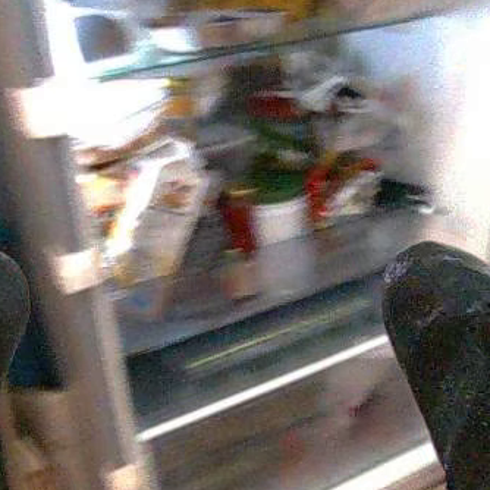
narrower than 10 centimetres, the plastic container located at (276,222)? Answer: Yep.
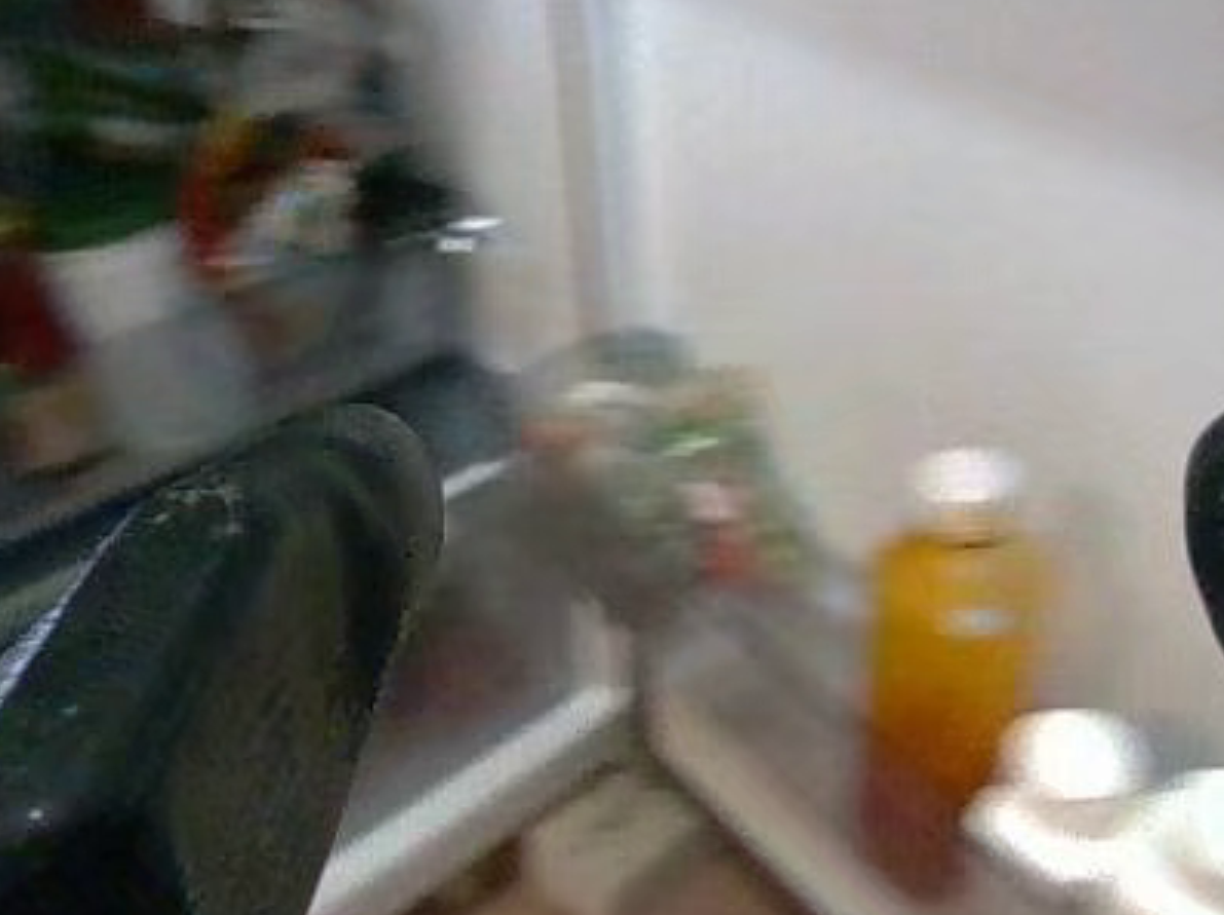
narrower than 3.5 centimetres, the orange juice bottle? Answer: Nope.
